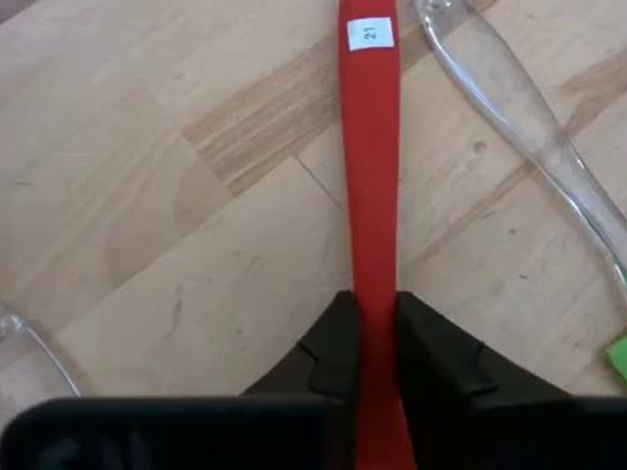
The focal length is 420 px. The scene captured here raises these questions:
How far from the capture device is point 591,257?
3.87 inches

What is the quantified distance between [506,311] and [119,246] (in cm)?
9.4

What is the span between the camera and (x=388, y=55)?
0.097 metres

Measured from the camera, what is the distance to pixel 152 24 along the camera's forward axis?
0.364 ft

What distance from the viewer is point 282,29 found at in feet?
0.359

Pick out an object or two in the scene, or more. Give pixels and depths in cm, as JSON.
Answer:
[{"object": "red spoon", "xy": [369, 171], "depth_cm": 9.5}, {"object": "table", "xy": [109, 196], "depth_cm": 10.5}]

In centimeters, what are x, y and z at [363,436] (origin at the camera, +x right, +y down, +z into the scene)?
(1.1, 4.3, 9.0)

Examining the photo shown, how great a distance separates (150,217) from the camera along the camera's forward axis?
104 millimetres

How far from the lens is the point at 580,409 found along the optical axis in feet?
0.112

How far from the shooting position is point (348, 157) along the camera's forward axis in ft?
0.314

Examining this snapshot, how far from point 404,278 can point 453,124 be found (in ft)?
0.134

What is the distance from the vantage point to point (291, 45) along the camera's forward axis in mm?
109

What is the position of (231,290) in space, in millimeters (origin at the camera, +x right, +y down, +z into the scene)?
(-19, 13, 101)

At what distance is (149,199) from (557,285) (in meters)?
0.101

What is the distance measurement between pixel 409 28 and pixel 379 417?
0.097 meters
